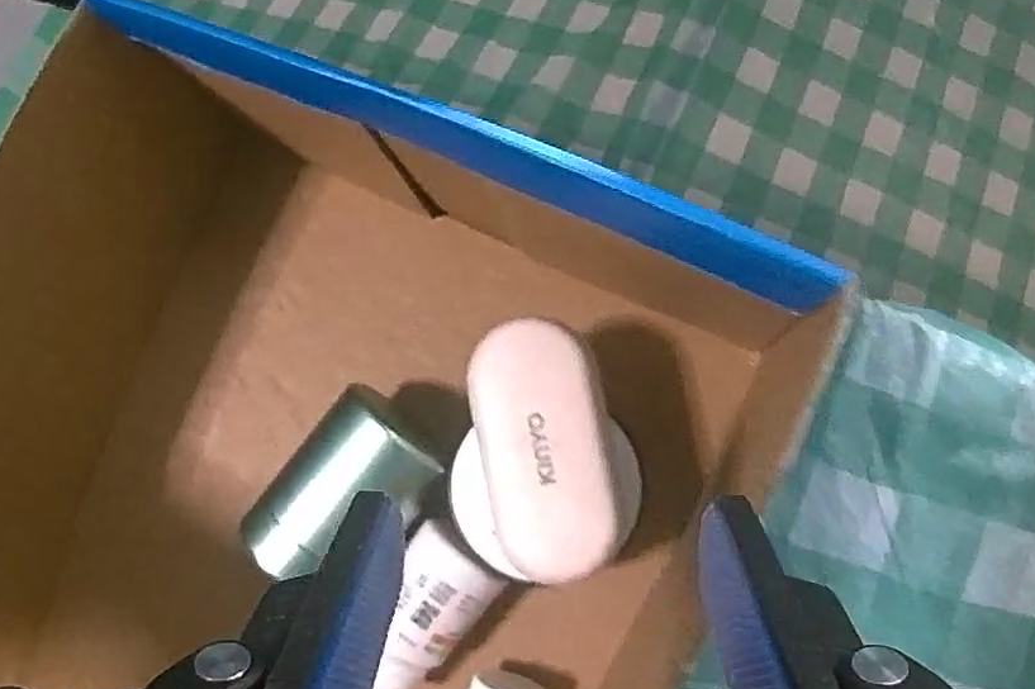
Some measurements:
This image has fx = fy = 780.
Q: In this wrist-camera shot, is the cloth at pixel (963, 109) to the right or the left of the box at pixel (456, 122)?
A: right
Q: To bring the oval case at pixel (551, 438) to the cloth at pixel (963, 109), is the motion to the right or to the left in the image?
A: right
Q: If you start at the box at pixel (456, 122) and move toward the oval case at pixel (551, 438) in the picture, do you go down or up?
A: down
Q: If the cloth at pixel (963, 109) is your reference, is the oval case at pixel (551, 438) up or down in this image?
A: down
